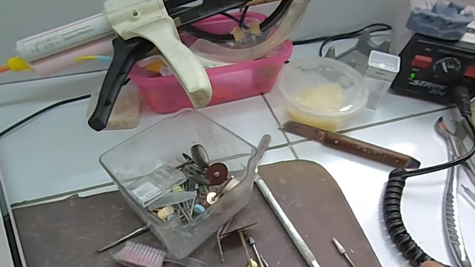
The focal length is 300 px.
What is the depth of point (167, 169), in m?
0.247
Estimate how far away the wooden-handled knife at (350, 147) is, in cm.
34.0
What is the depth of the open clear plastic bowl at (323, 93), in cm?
37.0
